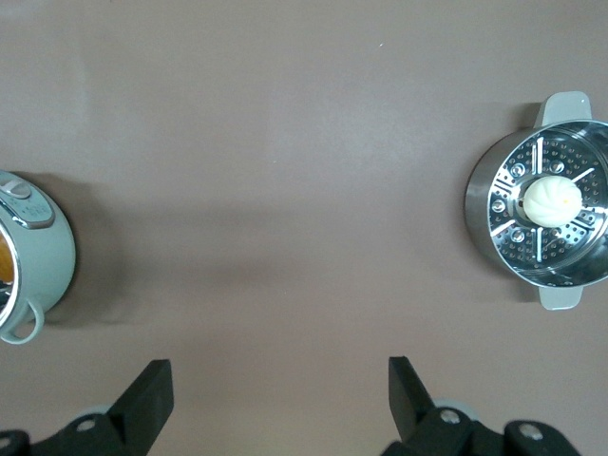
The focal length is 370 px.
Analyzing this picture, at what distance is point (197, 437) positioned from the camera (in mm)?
657

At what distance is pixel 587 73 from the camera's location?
546 mm

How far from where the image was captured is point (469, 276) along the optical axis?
23.68 inches

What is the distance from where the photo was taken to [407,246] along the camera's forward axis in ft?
1.951

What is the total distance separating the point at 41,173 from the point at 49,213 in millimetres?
92

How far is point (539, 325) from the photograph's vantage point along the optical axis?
2.011 ft

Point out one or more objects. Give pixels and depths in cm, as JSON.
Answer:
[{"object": "steamer", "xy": [541, 214], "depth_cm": 54.7}, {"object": "corn pot", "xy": [33, 257], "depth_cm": 49.8}]

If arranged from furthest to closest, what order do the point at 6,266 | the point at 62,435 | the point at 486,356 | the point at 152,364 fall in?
the point at 486,356, the point at 6,266, the point at 152,364, the point at 62,435

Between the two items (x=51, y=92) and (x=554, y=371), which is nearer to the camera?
(x=51, y=92)

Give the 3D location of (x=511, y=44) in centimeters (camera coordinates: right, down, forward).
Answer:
(30.5, -27.6, 54.2)

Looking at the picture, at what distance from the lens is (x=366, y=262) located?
1.969 ft

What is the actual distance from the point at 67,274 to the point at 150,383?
21.59 inches

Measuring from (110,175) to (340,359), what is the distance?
48.5 cm

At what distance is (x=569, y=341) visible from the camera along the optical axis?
0.617m

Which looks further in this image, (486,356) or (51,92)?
(486,356)

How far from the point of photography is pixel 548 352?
0.621 meters

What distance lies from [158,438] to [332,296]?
16.19 inches

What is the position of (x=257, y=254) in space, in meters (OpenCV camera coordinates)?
(-0.079, 0.040, 0.600)
